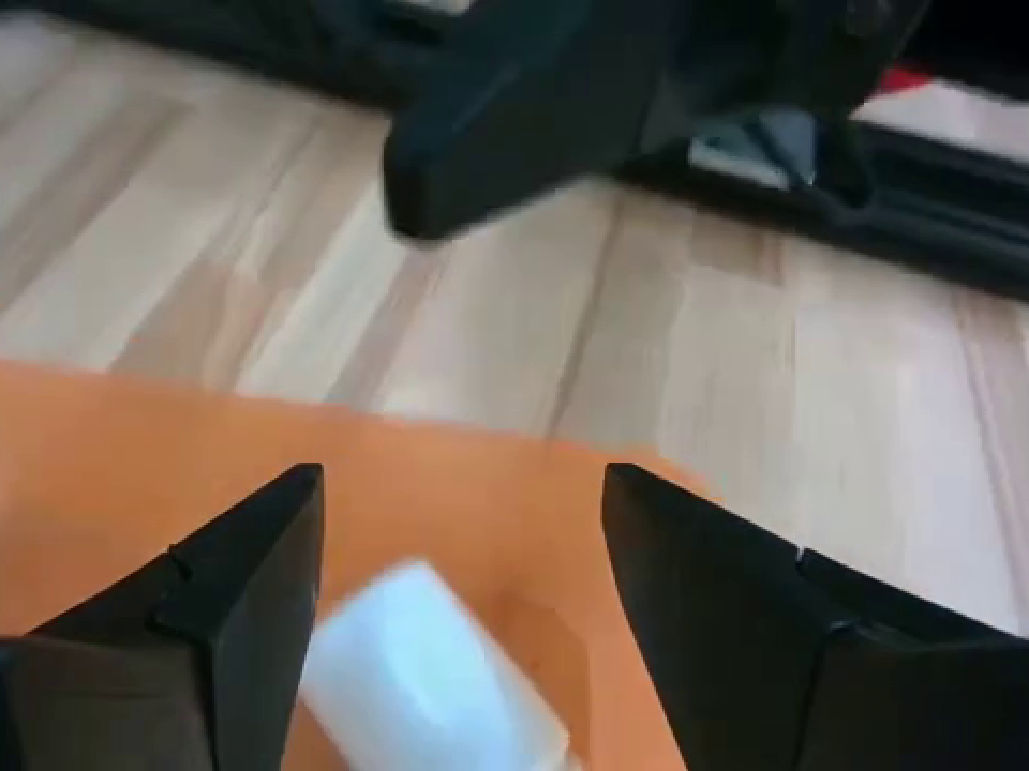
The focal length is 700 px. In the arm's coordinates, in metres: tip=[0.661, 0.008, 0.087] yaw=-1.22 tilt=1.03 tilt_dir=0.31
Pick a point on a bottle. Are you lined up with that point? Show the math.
Bottle: at (423, 690)
Going straight down, the gripper lands at: (448, 613)
Gap right in the picture ≈ -0.006 m
Gap up in the picture ≈ -0.016 m
Picture right, in the arm's axes = (cos(yaw), sin(yaw)) = (cos(-1.22), sin(-1.22)) = (0.344, -0.939)
Picture up, in the arm's axes = (-sin(yaw), cos(yaw)) = (0.939, 0.344)
Move = gap right × picture right + gap up × picture up = -0.006 × (0.344, -0.939) + (-0.016) × (0.939, 0.344) = (-0.017, 0.000) m
Goal = tip + move = (0.661, 0.008) + (-0.017, 0.000) = (0.644, 0.008) m
Length of the move = √((-0.017)² + 0.000²) = 0.017 m
Lined up (within 0.02 m)? 0.017 < 0.02, so yes
